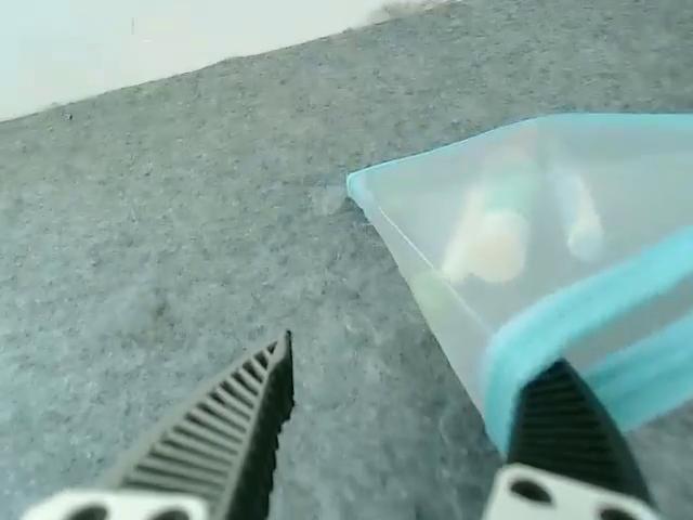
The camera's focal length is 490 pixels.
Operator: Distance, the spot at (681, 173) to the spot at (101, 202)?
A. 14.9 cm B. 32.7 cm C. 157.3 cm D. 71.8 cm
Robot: B
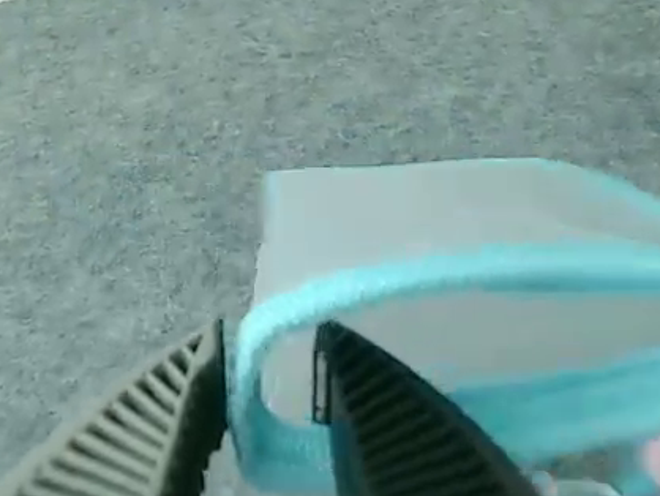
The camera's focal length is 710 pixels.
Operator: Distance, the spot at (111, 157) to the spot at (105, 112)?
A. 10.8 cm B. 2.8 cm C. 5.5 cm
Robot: B
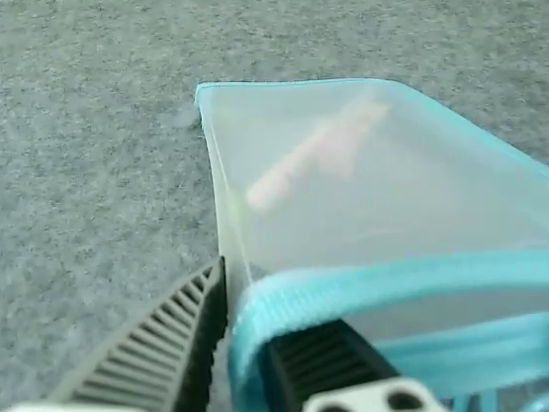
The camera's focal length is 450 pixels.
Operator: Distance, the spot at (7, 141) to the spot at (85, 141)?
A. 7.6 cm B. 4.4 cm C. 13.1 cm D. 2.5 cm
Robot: B
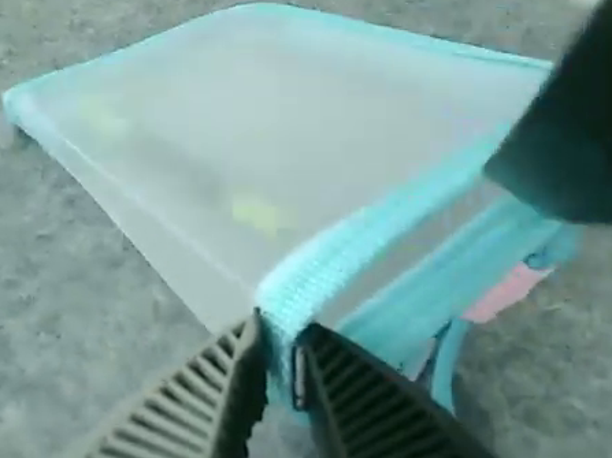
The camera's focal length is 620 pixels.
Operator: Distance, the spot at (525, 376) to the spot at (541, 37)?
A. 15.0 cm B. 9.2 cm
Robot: A
